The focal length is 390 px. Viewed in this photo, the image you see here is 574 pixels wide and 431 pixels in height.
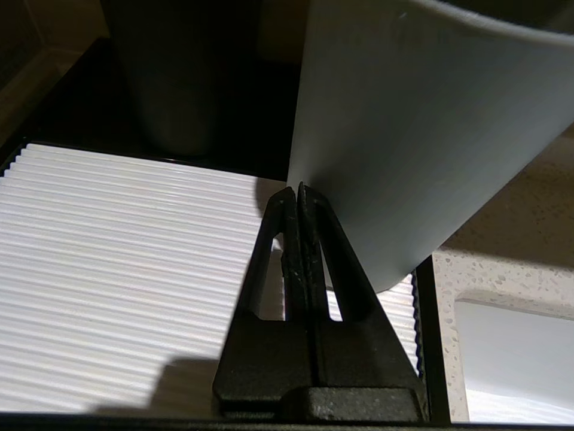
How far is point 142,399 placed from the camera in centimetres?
12.6

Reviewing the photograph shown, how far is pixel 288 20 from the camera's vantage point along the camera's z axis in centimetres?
24.6

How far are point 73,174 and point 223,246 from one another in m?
0.086

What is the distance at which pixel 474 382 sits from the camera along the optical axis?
0.285 meters

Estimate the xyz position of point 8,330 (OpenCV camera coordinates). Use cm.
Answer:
(-10.2, 4.2, 13.4)

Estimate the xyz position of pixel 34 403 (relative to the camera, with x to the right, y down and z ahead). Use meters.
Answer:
(-0.083, 0.062, 0.121)

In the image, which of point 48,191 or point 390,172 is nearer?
point 390,172

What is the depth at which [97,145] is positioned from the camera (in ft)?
0.646

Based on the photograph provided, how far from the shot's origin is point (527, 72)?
71mm

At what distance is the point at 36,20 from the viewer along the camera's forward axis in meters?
0.275

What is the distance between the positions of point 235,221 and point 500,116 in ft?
0.388

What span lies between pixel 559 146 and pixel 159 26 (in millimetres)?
277

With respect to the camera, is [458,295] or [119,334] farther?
[458,295]

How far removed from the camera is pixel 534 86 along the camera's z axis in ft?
0.243

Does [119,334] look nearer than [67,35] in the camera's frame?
Yes

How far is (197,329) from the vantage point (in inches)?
5.62

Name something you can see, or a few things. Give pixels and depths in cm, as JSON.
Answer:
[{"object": "pale grey cup", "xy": [420, 137], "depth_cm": 9.0}, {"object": "white ribbed panel", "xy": [79, 239], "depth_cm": 16.2}]
